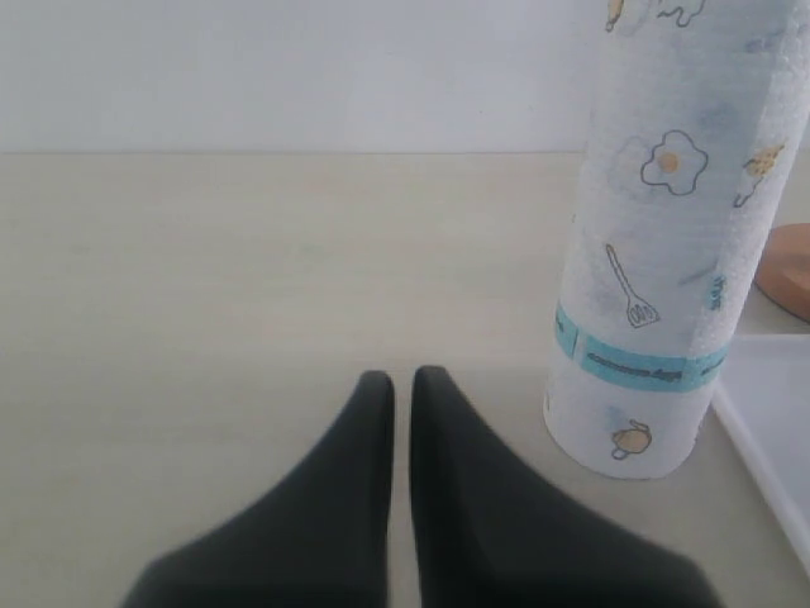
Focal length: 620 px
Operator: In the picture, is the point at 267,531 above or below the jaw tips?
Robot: below
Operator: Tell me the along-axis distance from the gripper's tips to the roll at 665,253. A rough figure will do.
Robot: 5in
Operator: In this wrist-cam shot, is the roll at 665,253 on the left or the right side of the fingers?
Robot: right
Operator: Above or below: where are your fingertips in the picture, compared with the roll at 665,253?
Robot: below
